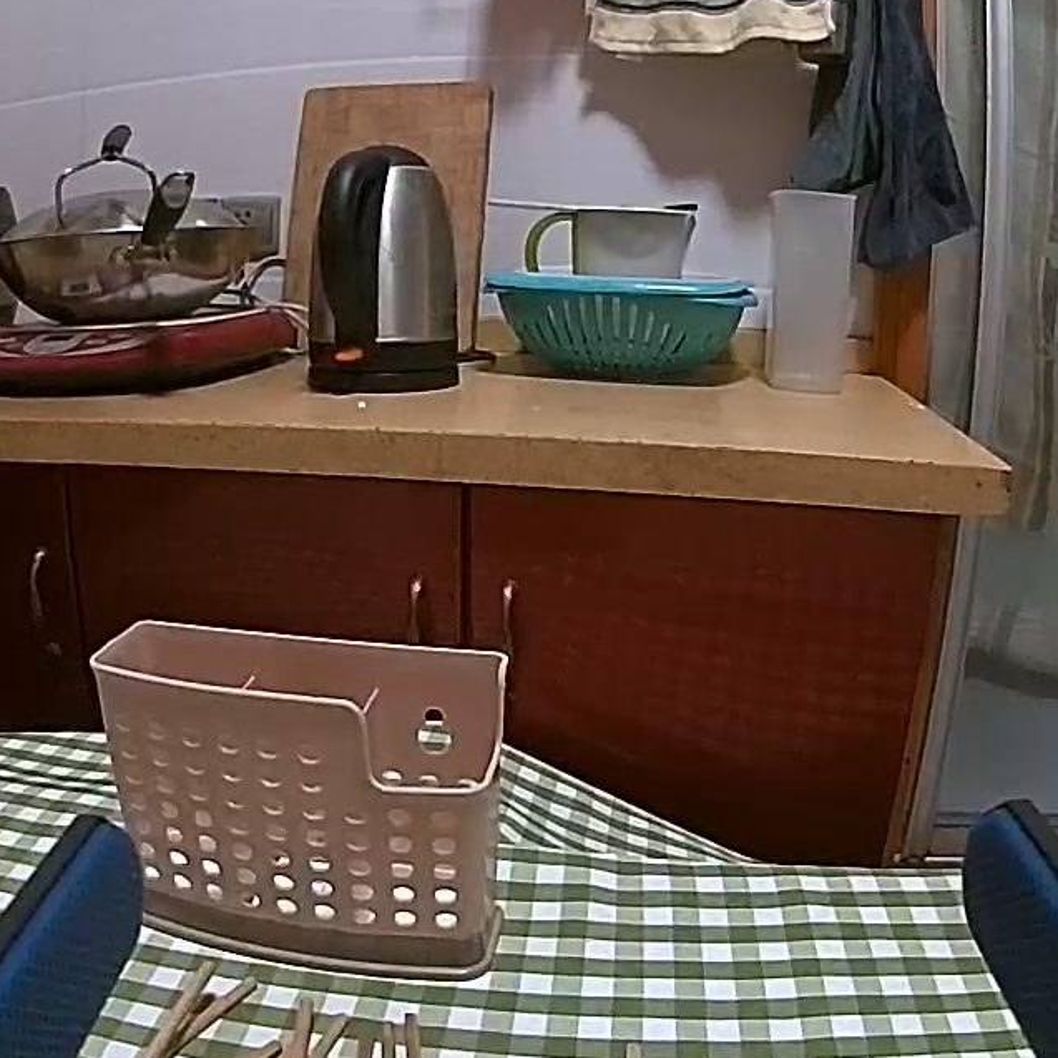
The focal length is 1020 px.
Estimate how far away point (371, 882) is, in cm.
43.6
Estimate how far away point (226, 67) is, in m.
1.254
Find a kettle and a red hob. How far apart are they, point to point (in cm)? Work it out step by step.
Kettle: at (379, 248), depth ≈ 89.2 cm
Red hob: at (148, 352), depth ≈ 91.6 cm
Offset in the image plane ≈ 24.5 cm
Depth offset = 91.6 - 89.2 = 2.4 cm
Straight-line distance = √(offset in the image plane² + depth offset²) = √(24.5² + 2.4²) = 24.6 cm
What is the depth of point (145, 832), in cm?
45.1
